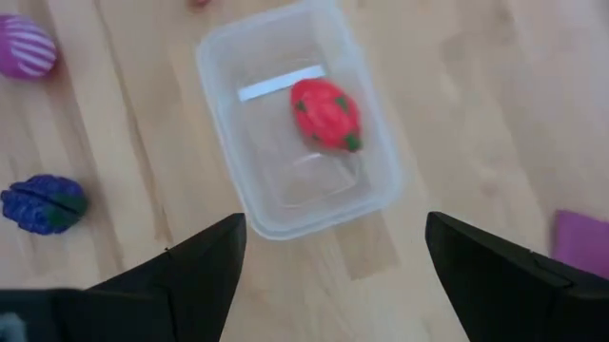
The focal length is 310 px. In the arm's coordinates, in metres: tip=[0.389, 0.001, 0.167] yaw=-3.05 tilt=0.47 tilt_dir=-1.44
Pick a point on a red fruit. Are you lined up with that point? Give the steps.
Red fruit: at (326, 112)
Where the gripper would land: (323, 215)
Offset right in the image ≈ 0.003 m
Offset up in the image ≈ 0.080 m
Image right, in the arm's axes = (cos(yaw), sin(yaw)) = (cos(-3.05), sin(-3.05)) = (-0.996, -0.091)
Image up, in the arm's axes = (-sin(yaw), cos(yaw)) = (0.091, -0.996)
Move = offset right × image right + offset up × image up = 0.003 × (-0.996, -0.091) + 0.080 × (0.091, -0.996) = (0.004, -0.080) m
New position = tip + move = (0.389, 0.001) + (0.004, -0.080) = (0.393, -0.079) m
Length of the move = √(0.004² + (-0.080)²) = 0.080 m
Lined up (within 0.02 m)? 0.080 ≥ 0.02, so no
